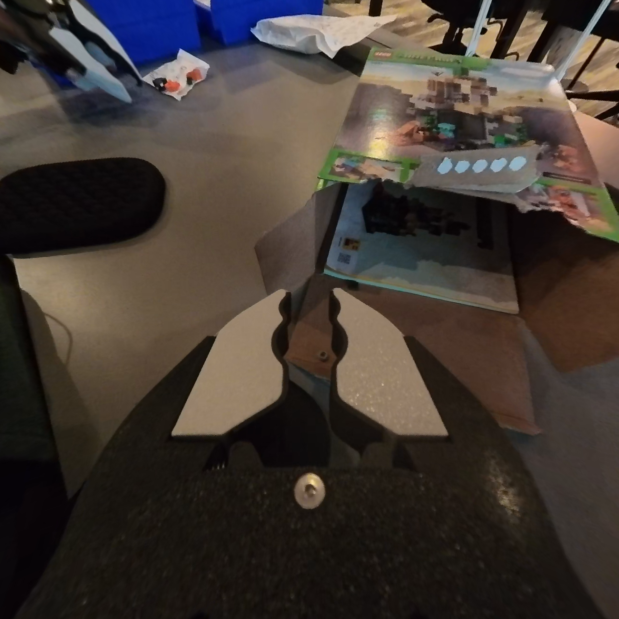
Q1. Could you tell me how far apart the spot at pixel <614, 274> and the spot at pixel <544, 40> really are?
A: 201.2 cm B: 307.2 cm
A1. A

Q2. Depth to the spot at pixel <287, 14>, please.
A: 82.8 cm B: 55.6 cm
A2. B

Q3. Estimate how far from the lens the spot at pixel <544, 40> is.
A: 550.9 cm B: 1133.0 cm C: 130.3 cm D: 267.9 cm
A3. C

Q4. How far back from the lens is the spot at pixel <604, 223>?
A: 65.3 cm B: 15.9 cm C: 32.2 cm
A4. B

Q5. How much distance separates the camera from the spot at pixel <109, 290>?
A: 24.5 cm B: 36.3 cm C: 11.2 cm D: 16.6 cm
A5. A

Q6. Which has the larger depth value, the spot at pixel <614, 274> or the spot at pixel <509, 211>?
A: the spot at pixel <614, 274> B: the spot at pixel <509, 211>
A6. B

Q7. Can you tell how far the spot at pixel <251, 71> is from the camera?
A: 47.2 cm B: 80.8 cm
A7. A

